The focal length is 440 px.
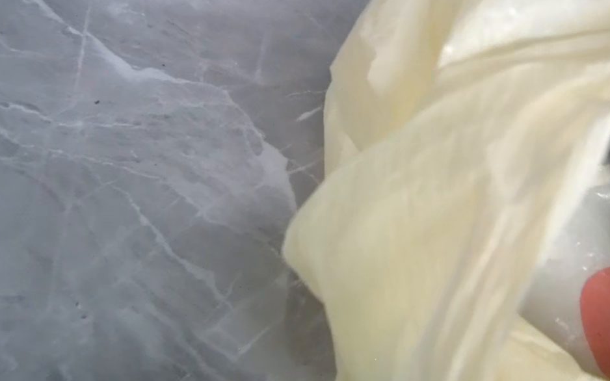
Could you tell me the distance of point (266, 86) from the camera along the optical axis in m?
0.188

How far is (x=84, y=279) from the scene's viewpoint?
16.4 cm

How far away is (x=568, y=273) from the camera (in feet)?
0.564

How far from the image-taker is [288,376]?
15.8cm

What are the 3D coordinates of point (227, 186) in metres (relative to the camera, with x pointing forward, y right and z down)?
(0.175, -0.028, -0.002)

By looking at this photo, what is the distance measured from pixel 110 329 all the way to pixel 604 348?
0.599 ft

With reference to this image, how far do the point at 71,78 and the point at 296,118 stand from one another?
0.085 meters

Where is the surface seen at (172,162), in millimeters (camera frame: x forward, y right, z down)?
(177, -48, -11)

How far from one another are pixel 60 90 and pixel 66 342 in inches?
3.35

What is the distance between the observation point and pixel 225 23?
7.71 inches

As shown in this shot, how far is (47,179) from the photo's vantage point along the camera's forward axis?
0.172 meters

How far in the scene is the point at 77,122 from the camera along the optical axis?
0.587 ft

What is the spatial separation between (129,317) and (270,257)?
4.7 centimetres

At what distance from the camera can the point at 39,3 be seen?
0.630 feet

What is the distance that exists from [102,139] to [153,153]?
0.019 meters

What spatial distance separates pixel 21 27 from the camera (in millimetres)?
188

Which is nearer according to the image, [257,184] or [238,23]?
[257,184]

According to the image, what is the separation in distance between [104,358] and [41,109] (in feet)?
0.286

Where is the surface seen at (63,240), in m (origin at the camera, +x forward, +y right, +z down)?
(0.167, -0.078, 0.014)
